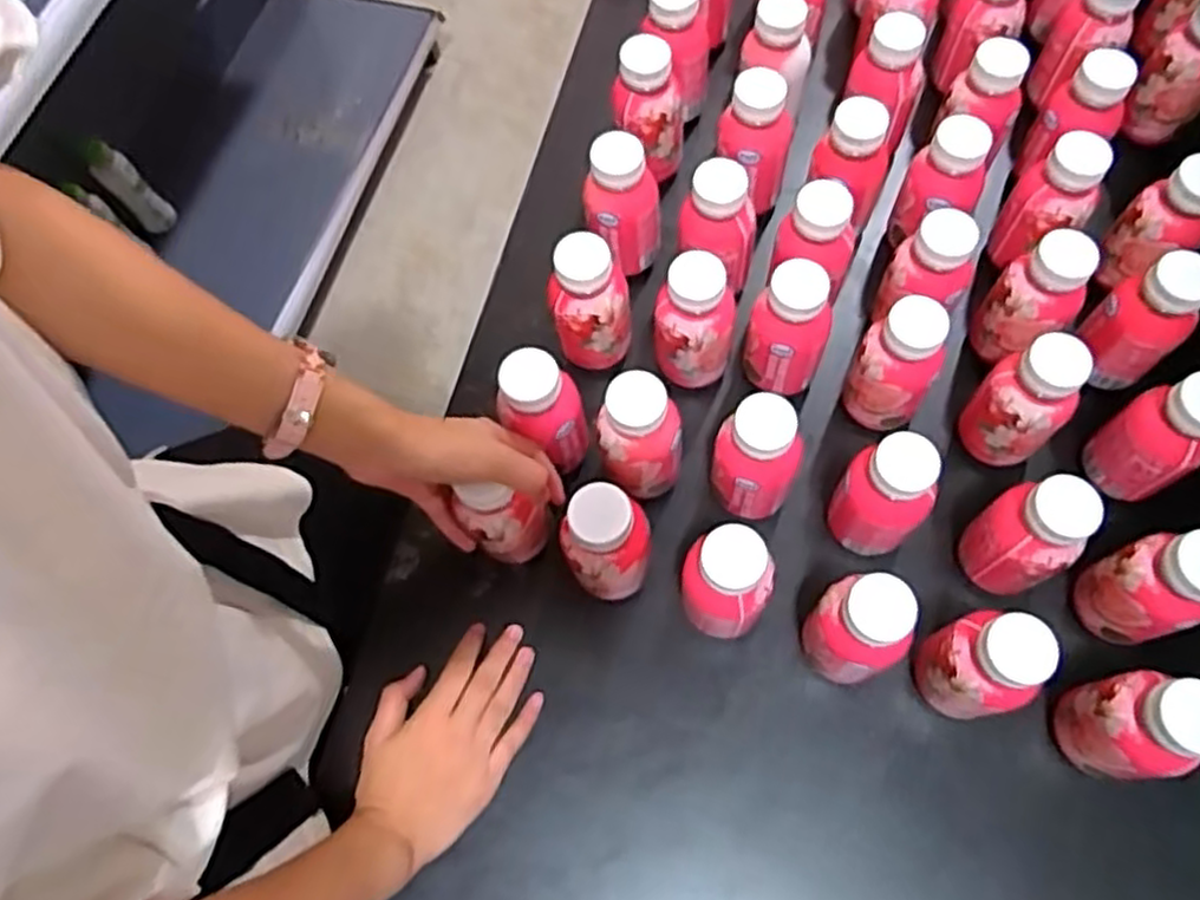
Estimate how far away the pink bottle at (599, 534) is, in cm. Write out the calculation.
Edges: (604, 480), (604, 601)
Physical size ~ 7.9 cm
Apparent size = 601 - 480 = 121 px
Focal length ~ 840 px
Depth = focal length * physical size / apparent size = 840 * 7.9 / 121 = 54.8 cm
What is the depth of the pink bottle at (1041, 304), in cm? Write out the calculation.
Edges: (972, 349), (1098, 247)
Physical size ~ 12.0 cm
Apparent size = sqrt((1098 - 972)**2 + (349 - 247)**2) = 162 px
Depth = focal length * physical size / apparent size = 840 * 12.0 / 162 = 62.2 cm
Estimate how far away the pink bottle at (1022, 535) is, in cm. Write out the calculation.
Edges: (962, 571), (1101, 495)
Physical size ~ 10.5 cm
Apparent size = sqrt((1101 - 962)**2 + (571 - 495)**2) = 158 px
Depth = focal length * physical size / apparent size = 840 * 10.5 / 158 = 55.8 cm
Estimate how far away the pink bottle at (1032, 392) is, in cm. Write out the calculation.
Edges: (970, 455), (1083, 342)
Physical size ~ 11.2 cm
Apparent size = sqrt((1083 - 970)**2 + (455 - 342)**2) = 160 px
Depth = focal length * physical size / apparent size = 840 * 11.2 / 160 = 58.8 cm
